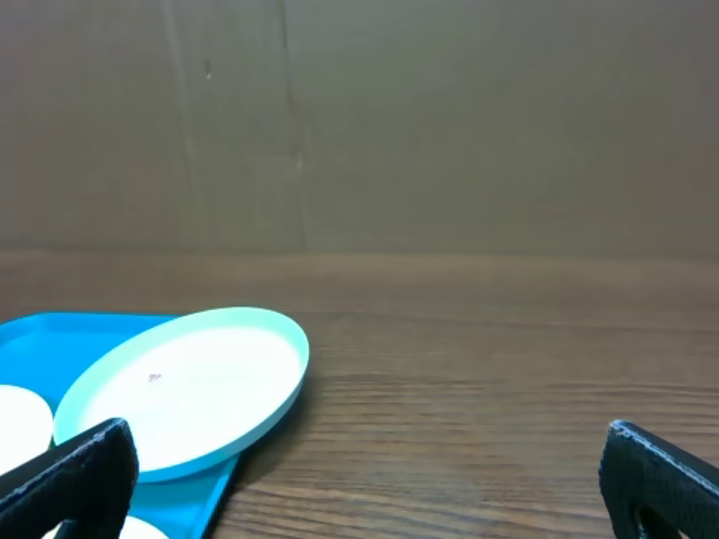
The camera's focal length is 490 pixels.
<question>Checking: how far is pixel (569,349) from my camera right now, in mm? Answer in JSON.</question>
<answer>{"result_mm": 421}</answer>
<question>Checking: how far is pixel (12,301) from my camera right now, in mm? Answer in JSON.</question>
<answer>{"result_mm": 564}</answer>
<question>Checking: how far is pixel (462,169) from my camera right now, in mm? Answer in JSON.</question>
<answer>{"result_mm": 578}</answer>
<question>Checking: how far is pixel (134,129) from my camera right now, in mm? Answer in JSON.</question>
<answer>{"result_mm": 625}</answer>
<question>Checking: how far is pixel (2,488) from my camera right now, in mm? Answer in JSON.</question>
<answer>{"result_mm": 65}</answer>
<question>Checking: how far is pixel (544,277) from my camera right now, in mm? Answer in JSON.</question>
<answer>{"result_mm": 548}</answer>
